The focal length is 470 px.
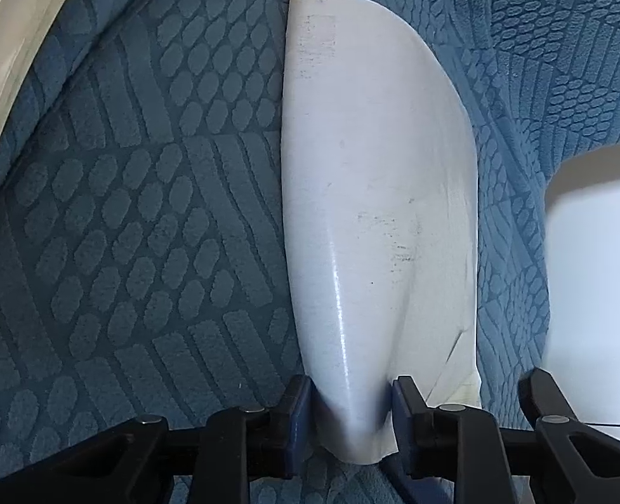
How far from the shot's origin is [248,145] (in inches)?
6.61

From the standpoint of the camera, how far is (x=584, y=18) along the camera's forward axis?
0.263 metres

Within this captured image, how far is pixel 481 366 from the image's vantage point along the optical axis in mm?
252

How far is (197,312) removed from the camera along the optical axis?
0.147 m

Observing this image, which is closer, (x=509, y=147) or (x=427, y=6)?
(x=427, y=6)

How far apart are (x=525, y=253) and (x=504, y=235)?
41 millimetres

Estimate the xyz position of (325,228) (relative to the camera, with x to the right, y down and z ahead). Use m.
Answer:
(0.006, -0.008, 0.170)

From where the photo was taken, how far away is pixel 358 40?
192mm

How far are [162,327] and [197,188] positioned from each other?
4.6 centimetres

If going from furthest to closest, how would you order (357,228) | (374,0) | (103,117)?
(374,0), (357,228), (103,117)

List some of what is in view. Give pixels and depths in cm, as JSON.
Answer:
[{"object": "blue patterned blanket", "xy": [116, 229], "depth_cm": 13.2}]

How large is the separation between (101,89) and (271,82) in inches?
2.76

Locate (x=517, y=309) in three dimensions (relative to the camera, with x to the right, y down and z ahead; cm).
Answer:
(14.3, 3.9, 30.1)

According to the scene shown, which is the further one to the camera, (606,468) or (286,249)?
(286,249)

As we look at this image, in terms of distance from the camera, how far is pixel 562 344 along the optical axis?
1.366 ft

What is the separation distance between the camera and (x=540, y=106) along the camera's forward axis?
34.3 cm

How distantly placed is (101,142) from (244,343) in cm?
8.0

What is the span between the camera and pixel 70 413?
114 mm
